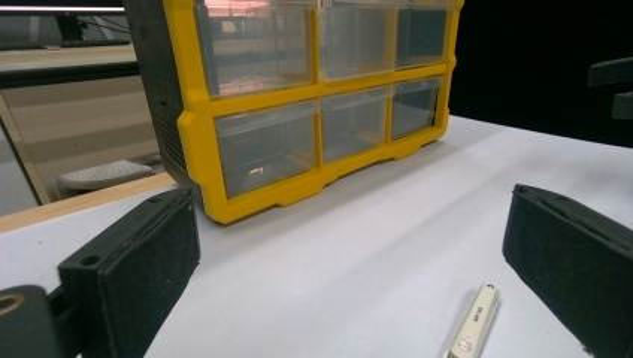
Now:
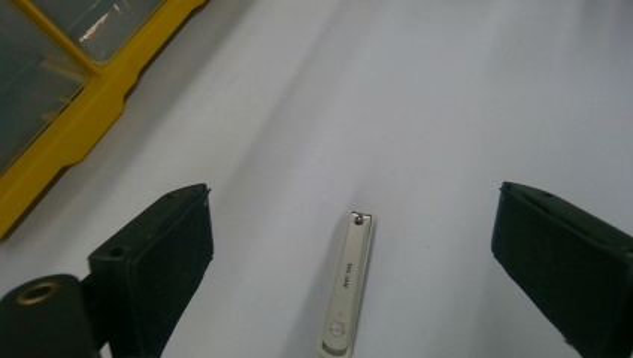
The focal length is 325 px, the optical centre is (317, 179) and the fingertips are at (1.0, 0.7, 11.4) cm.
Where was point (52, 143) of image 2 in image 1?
[279, 188]
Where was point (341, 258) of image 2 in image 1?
[472, 304]
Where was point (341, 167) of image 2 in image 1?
[475, 260]
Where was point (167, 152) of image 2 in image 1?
[343, 219]
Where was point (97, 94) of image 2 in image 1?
[311, 177]
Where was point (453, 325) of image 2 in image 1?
out of view
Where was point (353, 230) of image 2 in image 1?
[485, 290]
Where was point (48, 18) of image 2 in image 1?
[320, 132]
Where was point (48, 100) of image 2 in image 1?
[283, 170]
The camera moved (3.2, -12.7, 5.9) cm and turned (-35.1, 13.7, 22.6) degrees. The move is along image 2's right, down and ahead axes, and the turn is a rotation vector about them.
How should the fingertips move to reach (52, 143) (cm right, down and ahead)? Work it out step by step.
Match in image 1: (279, 188)
Lens distortion: small
Without the rotation = (279, 188) rotated by (35.1, -13.7, -22.6) degrees = (143, 0)
Shift in y = 0 - 143 = -143 px
Pixels from centre = 0 - 179 = -179 px
Depth = (focal length * move down - pixels from centre * move ahead) / shift = (325 * (-12.7) - (-179) * 5.9) / (-143) = (-4127.5 - (-1056.1)) / (-143) = -3071.4 / (-143) = 21.5 cm
Right of the camera ≈ -17.7 cm
Down from the camera ≈ -2.4 cm
Offset = (right, down, depth) - fingertips = (-17.7, -2.4, 21.5) - (1.0, 0.7, 11.4) = (-18.7, -3.1, 10.1) cm
If I closed now, would that point be between the fingertips? no
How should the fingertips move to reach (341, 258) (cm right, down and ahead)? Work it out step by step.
Match in image 1: (472, 304)
Lens distortion: small
Without the rotation = (472, 304) rotated by (35.1, -13.7, -22.6) degrees = (380, 50)
Shift in y = 50 - 258 = -208 px
Pixels from centre = 50 - 179 = -129 px
Depth = (focal length * move down - pixels from centre * move ahead) / shift = (325 * (-12.7) - (-129) * 5.9) / (-208) = (-4127.5 - (-761.1)) / (-208) = -3366.4 / (-208) = 16.2 cm
Right of the camera = (x - centre x) * depth / focal length = (341 - 317) * 16.2 / 325 = 1.2 cm
Down from the camera = (y - centre y) * depth / focal length = (258 - 179) * 16.2 / 325 = 3.9 cm
Offset = (right, down, depth) - fingertips = (1.2, 3.9, 16.2) - (1.0, 0.7, 11.4) = (0.2, 3.2, 4.8) cm
If I closed now, would that point be between the fingertips? no
